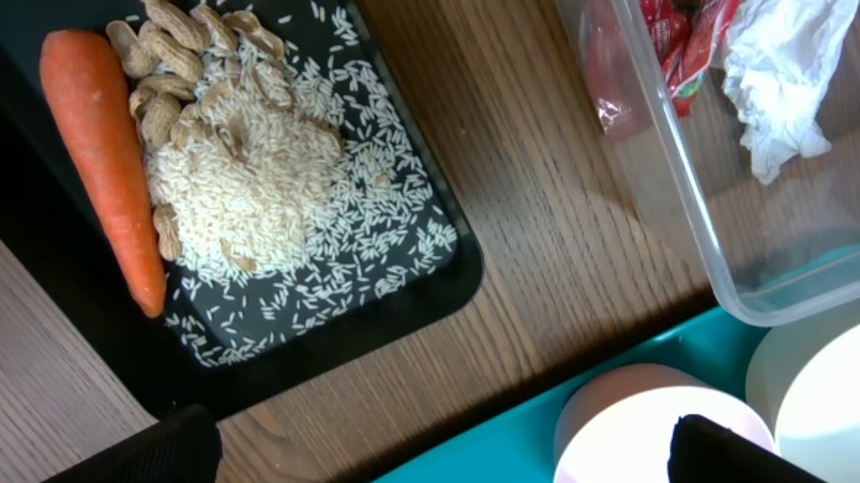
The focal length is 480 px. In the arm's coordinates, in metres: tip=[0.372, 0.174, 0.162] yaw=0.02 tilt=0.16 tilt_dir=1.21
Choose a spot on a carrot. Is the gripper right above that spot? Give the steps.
Carrot: at (107, 161)
Where the gripper would land: (427, 234)
Error right in the image ≈ -0.143 m
Error up in the image ≈ 0.040 m
Image right, in the arm's axes = (cos(yaw), sin(yaw)) = (cos(0.02), sin(0.02)) = (1.000, 0.020)
Image up, in the arm's axes = (-sin(yaw), cos(yaw)) = (-0.020, 1.000)
Move = error right × image right + error up × image up = -0.143 × (1.000, 0.020) + 0.040 × (-0.020, 1.000) = (-0.144, 0.037) m
New position = tip + move = (0.372, 0.174) + (-0.144, 0.037) = (0.228, 0.211) m
Length of the move = √((-0.144)² + 0.037²) = 0.149 m
Lined up (within 0.02 m)? 0.149 ≥ 0.02, so no
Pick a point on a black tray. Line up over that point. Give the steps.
Black tray: at (432, 278)
Where the gripper would land: (427, 234)
Error right in the image ≈ 0.003 m
Error up in the image ≈ -0.025 m
Image right, in the arm's axes = (cos(yaw), sin(yaw)) = (cos(0.02), sin(0.02)) = (1.000, 0.020)
Image up, in the arm's axes = (-sin(yaw), cos(yaw)) = (-0.020, 1.000)
Move = error right × image right + error up × image up = 0.003 × (1.000, 0.020) + (-0.025) × (-0.020, 1.000) = (0.004, -0.025) m
New position = tip + move = (0.372, 0.174) + (0.004, -0.025) = (0.376, 0.149) m
Length of the move = √(0.004² + (-0.025)²) = 0.025 m
Lined up before the move (within 0.02 m)? 0.025 ≥ 0.02, so no
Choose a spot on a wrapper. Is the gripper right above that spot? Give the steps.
Wrapper: at (679, 43)
Where the gripper would land: (427, 234)
Error right in the image ≈ 0.112 m
Error up in the image ≈ 0.092 m
Image right, in the arm's axes = (cos(yaw), sin(yaw)) = (cos(0.02), sin(0.02)) = (1.000, 0.020)
Image up, in the arm's axes = (-sin(yaw), cos(yaw)) = (-0.020, 1.000)
Move = error right × image right + error up × image up = 0.112 × (1.000, 0.020) + 0.092 × (-0.020, 1.000) = (0.110, 0.094) m
New position = tip + move = (0.372, 0.174) + (0.110, 0.094) = (0.482, 0.268) m
Length of the move = √(0.110² + 0.094²) = 0.145 m
Lined up (within 0.02 m)? 0.145 ≥ 0.02, so no
